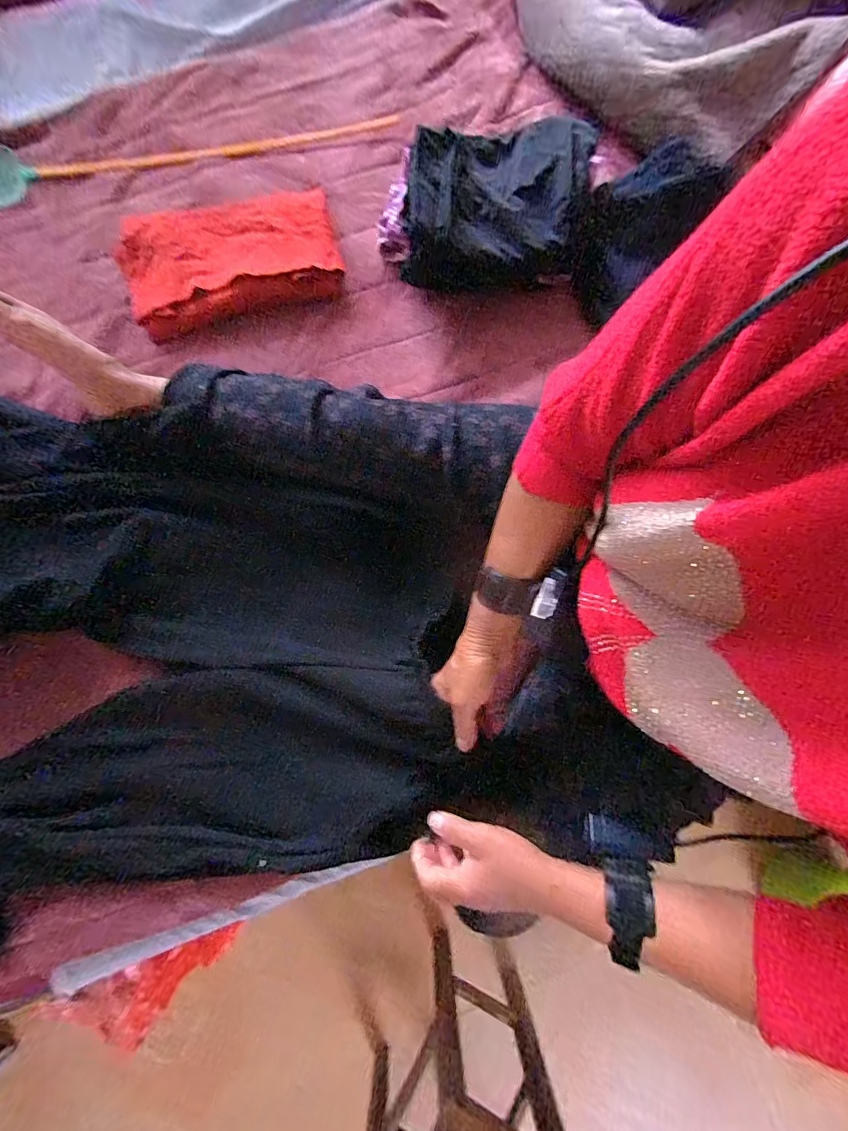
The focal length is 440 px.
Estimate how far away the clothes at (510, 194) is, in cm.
62.4
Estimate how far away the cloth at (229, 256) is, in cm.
66.0
